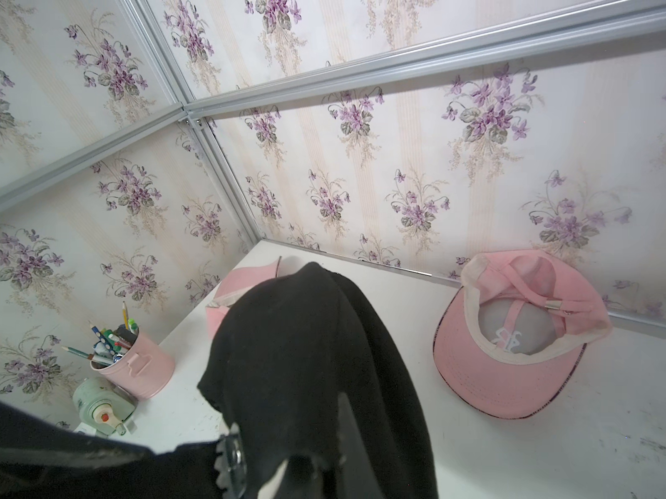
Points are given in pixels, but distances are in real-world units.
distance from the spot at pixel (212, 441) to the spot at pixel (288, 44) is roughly 56.0 cm
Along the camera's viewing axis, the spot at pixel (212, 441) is 10.1 cm out.
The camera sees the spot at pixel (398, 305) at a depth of 57.0 cm.
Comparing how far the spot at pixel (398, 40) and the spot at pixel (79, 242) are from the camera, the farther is the spot at pixel (79, 242).
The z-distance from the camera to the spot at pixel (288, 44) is 48.8 cm.
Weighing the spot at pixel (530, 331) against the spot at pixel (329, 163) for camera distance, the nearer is the spot at pixel (530, 331).
